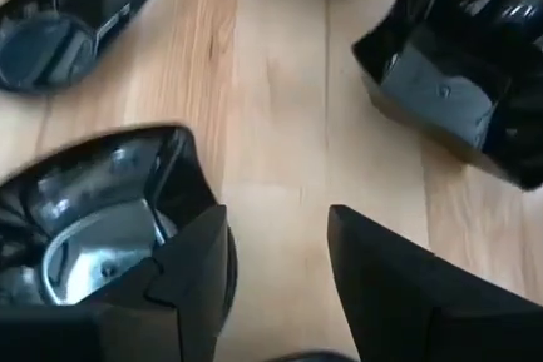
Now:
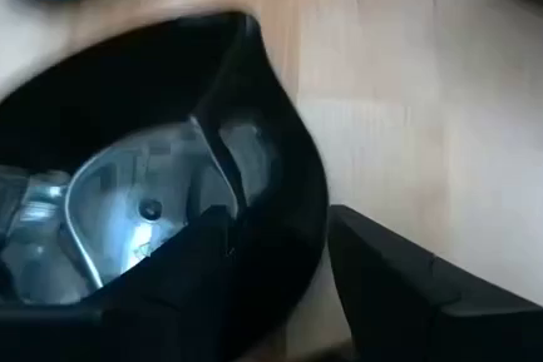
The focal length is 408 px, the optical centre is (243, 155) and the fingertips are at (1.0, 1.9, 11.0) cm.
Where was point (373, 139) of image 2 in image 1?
[274, 215]
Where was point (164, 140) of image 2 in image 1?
[120, 215]
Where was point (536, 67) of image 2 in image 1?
[391, 163]
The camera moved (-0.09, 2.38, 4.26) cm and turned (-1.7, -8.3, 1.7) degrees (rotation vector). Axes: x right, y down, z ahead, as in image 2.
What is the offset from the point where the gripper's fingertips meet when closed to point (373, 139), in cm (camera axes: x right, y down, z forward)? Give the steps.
Same point in image 1: (274, 215)
Lens distortion: small
With the camera's turn undone = (274, 215) rotated by (1.7, 8.3, -1.7) degrees = (336, 202)
Shift in y = 202 − 139 = 63 px
Pixels from centre = 202 − 155 = 47 px
Depth = (focal length × move down − pixels from centre × move ahead) ÷ shift = (408 × 2.38 − 47 × 4.26) ÷ 63 = (971.04 − 200.22) ÷ 63 = 770.82 ÷ 63 = 12.2 cm
Right of the camera = (x − centre x) × depth ÷ focal length = (373 − 243) × 12.2 ÷ 408 = 3.9 cm
Down from the camera = (y − centre y) × depth ÷ focal length = (139 − 155) × 12.2 ÷ 408 = -0.5 cm
From the fingertips = (right, down, depth) − fingertips = (3.9, -0.5, 12.2) − (1.0, 1.9, 11.0) = (2.9, -2.4, 1.2) cm
Is that point where the fingertips would close? no
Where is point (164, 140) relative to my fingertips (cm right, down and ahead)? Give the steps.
Same point in image 1: (120, 215)
Lens distortion: small
With the camera's turn undone = (120, 215) rotated by (1.7, 8.3, -1.7) degrees = (184, 204)
Shift in y = 204 − 140 = 64 px
Pixels from centre = 204 − 155 = 49 px
Depth = (focal length × move down − pixels from centre × move ahead) ÷ shift = (408 × 2.38 − 49 × 4.26) ÷ 64 = (971.04 − 208.74) ÷ 64 = 762.3 ÷ 64 = 11.9 cm
Right of the camera = (x − centre x) × depth ÷ focal length = (164 − 243) × 11.9 ÷ 408 = -2.3 cm
Down from the camera = (y − centre y) × depth ÷ focal length = (140 − 155) × 11.9 ÷ 408 = -0.4 cm
From the fingertips = (right, down, depth) − fingertips = (-2.3, -0.4, 11.9) − (1.0, 1.9, 11.0) = (-3.3, -2.3, 0.9) cm
Is that point where the fingertips would close? no
